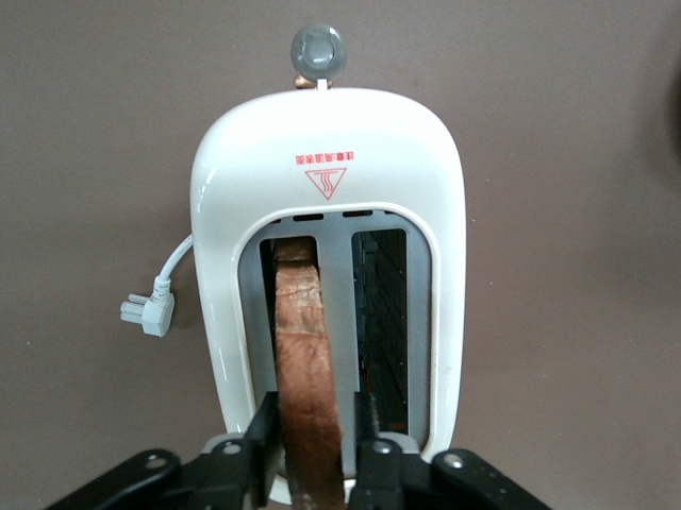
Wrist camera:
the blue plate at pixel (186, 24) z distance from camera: No blue plate in this image.
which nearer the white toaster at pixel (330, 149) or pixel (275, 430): Pixel (275, 430).
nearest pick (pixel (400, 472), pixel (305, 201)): Pixel (400, 472).
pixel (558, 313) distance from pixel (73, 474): 50 cm.
